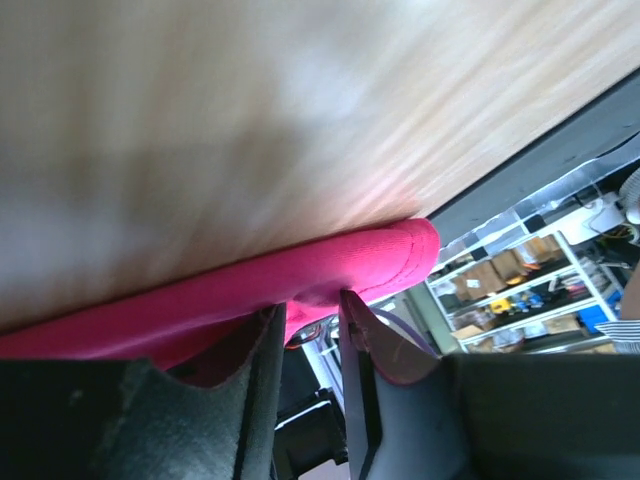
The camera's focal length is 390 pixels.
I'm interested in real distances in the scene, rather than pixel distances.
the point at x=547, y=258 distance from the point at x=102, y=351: 3239 mm.
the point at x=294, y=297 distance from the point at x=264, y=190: 65 mm.
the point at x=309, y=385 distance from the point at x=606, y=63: 370 mm.
